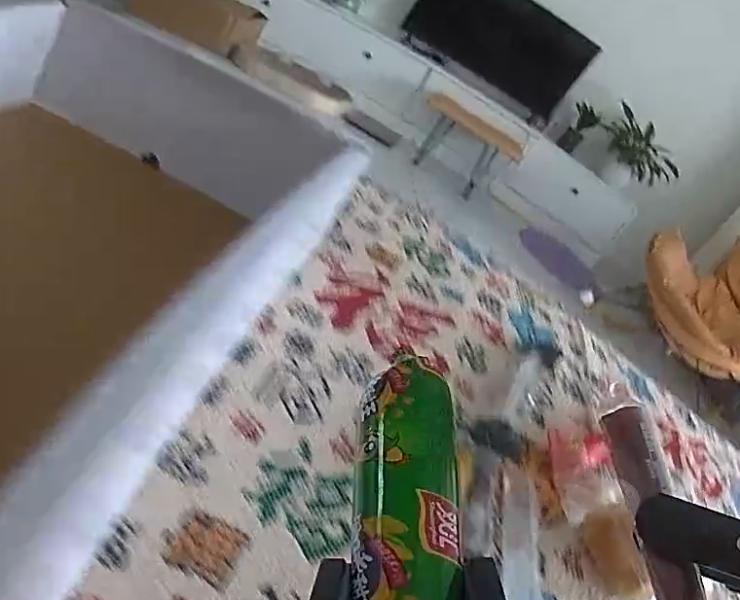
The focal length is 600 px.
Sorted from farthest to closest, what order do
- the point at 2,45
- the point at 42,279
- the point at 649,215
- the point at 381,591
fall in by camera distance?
1. the point at 649,215
2. the point at 2,45
3. the point at 42,279
4. the point at 381,591

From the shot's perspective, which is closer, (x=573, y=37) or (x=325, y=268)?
(x=325, y=268)

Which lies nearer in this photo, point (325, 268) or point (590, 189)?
point (325, 268)

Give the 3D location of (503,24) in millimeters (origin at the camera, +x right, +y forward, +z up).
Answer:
(604, 2619, 1347)

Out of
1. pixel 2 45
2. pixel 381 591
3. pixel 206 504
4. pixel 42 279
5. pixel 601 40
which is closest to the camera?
pixel 381 591

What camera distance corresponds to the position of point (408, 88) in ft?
8.858

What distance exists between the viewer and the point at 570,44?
2582 millimetres

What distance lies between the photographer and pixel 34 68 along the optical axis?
1.400 feet

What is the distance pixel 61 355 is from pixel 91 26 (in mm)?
299

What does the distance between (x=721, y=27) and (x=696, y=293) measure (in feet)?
4.592

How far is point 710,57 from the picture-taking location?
2.426m

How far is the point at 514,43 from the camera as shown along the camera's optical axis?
104.01 inches

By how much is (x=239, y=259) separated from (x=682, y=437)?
1.908 ft

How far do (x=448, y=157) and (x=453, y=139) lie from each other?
89 mm

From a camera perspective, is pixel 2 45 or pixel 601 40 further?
pixel 601 40

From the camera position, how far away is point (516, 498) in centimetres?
35.2

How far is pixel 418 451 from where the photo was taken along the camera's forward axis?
0.117 metres

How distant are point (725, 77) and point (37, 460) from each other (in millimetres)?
3155

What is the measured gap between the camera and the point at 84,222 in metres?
0.364

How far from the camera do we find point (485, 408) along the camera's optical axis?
17.31 inches

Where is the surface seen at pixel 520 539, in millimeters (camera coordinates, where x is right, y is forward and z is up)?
(88, 322, -138)

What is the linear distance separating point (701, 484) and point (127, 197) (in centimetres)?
61.6

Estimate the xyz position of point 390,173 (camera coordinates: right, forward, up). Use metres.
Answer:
(0.078, 2.351, 0.506)
